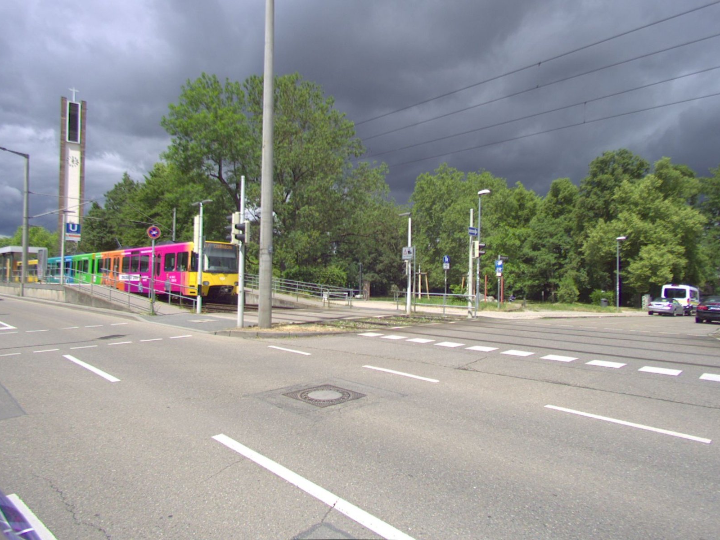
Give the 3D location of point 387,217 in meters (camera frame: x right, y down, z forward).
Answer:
(2.89, -5.38, 47.39)

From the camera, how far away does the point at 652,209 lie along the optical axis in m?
46.8

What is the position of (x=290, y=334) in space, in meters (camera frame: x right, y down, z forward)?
(-1.67, 1.50, 10.75)

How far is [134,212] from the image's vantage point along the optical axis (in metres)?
41.9

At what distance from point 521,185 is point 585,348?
6943 cm

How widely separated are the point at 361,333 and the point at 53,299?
21.4 meters

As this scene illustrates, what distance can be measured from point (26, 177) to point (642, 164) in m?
61.4

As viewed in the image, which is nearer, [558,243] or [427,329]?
[427,329]

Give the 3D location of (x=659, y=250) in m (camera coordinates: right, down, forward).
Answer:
(28.85, -1.85, 44.35)

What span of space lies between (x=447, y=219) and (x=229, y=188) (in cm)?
4113

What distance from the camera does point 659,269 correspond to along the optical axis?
43310 mm

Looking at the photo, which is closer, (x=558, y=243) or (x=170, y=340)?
(x=170, y=340)

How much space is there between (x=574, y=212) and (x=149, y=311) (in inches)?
2046

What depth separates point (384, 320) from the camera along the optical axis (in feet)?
51.8

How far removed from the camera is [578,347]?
31.2 feet

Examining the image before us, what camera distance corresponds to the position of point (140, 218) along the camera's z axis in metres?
41.5

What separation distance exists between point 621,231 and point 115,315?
4920cm

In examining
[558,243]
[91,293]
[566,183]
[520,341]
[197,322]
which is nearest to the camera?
[520,341]

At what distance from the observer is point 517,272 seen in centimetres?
3533

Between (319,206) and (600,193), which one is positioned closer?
(319,206)

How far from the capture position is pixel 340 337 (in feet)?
35.5

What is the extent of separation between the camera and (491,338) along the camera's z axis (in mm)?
10757

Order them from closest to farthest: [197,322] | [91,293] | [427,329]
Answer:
[427,329], [197,322], [91,293]
